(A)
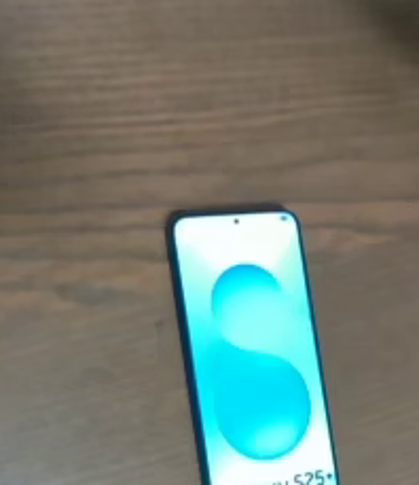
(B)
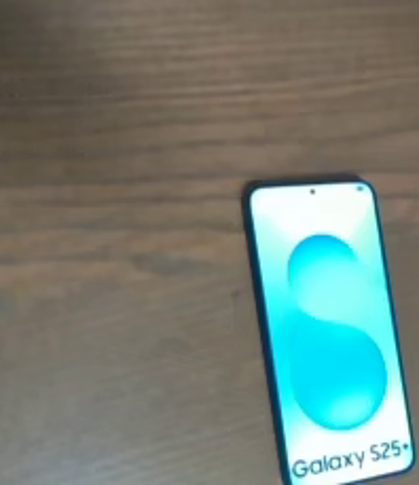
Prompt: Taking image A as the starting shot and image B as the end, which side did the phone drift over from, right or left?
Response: left

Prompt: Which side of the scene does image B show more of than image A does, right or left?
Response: left

